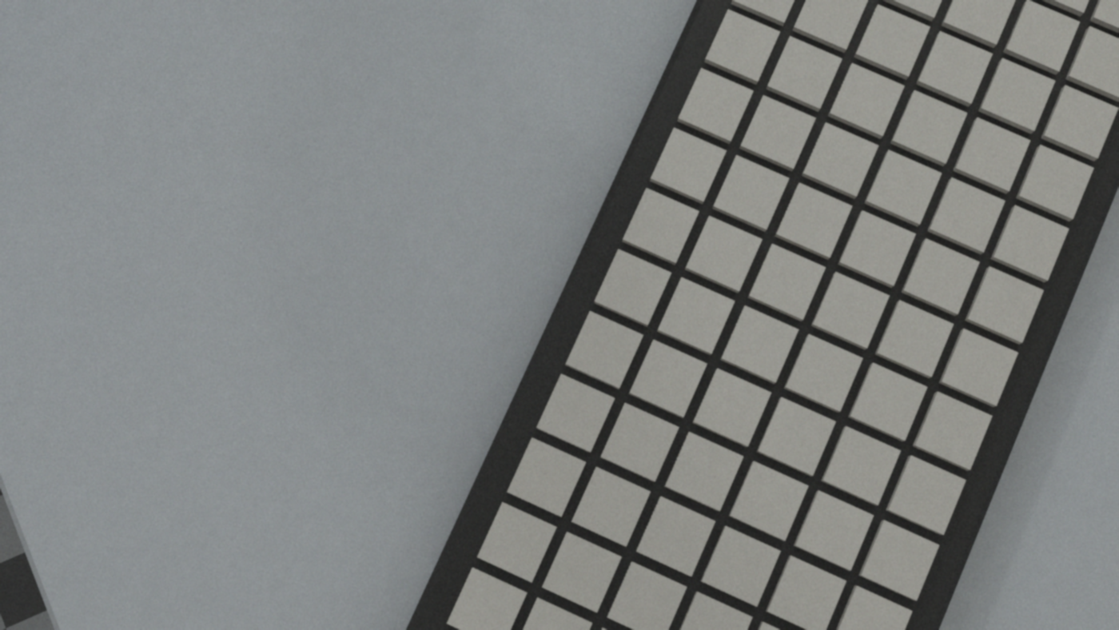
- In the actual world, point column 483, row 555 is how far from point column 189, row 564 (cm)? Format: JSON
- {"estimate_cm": 8.4}
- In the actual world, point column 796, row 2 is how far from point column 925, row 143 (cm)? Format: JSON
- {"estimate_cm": 5.4}
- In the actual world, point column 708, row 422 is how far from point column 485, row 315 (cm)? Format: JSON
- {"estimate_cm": 7.1}
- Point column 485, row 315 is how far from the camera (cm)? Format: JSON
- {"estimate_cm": 43.3}
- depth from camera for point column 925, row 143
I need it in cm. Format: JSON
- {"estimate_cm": 42.4}
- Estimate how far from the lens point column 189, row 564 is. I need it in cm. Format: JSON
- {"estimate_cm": 42.1}
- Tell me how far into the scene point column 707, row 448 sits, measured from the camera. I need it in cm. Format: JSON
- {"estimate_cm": 41.0}
